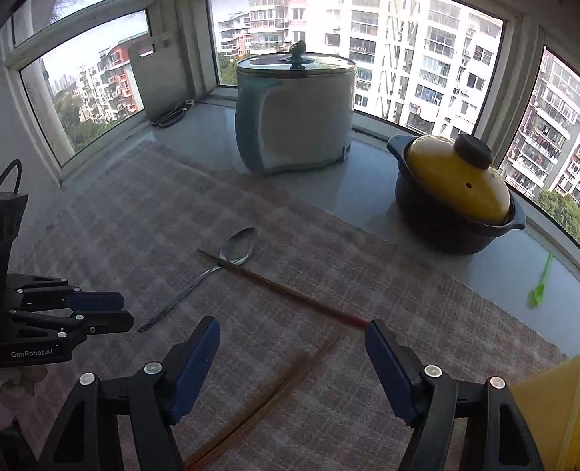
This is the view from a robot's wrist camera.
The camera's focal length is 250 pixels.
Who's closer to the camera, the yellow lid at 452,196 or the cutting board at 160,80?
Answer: The yellow lid.
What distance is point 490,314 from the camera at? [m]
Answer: 0.199 m.
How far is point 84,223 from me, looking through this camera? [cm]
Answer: 30.4 cm.
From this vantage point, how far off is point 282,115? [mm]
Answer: 266 mm.
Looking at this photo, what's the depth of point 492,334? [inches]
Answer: 7.3 in.
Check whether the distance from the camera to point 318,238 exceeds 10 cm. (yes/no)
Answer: Yes.
